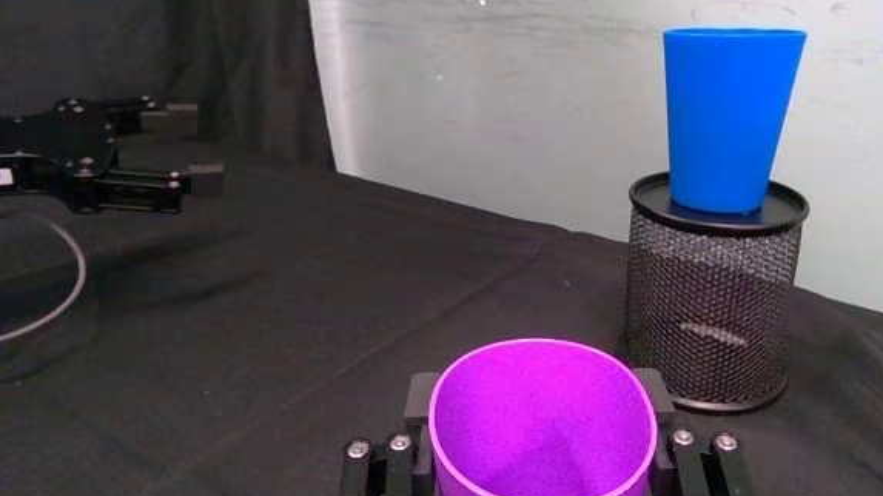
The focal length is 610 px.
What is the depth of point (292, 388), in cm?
31.1
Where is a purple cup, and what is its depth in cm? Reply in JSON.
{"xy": [538, 430], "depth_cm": 16.7}
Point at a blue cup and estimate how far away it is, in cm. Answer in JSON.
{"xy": [728, 116], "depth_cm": 26.4}
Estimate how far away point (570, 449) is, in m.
0.166
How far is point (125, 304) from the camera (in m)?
0.399
